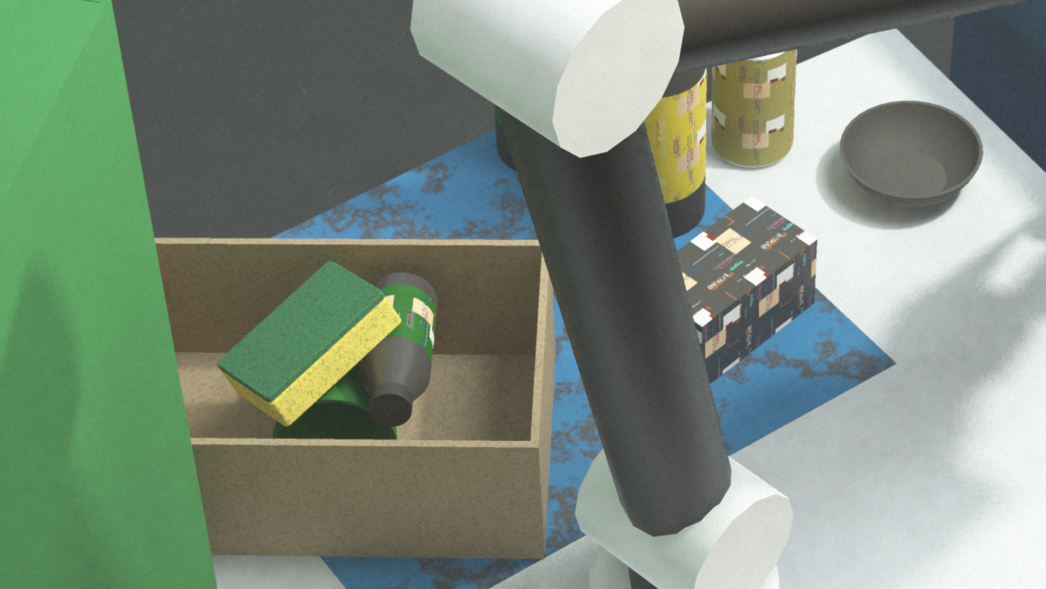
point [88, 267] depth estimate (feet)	5.6
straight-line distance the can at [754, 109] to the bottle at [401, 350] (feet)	1.3
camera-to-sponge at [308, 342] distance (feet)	6.8
